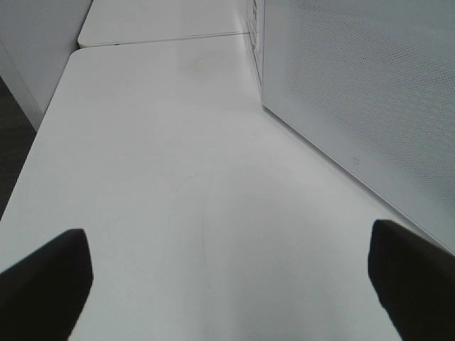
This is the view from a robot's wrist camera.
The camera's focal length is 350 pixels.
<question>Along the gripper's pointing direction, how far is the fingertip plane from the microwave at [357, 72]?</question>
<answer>Approximately 25.8 cm.</answer>
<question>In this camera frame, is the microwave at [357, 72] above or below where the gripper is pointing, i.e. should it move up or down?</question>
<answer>Up.</answer>
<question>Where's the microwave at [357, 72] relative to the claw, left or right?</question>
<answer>Right.</answer>
